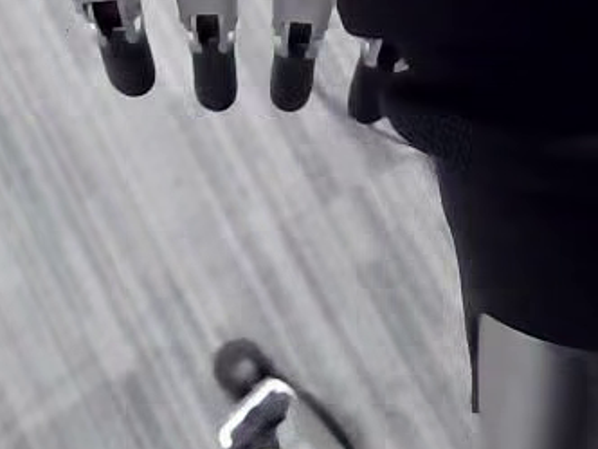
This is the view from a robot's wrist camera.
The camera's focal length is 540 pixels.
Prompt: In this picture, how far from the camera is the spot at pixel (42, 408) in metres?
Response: 0.551 m

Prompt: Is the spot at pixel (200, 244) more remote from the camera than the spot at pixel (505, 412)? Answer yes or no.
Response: Yes

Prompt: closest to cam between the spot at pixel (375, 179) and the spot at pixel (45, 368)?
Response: The spot at pixel (45, 368)

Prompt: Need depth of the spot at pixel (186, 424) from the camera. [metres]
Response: 0.579 m

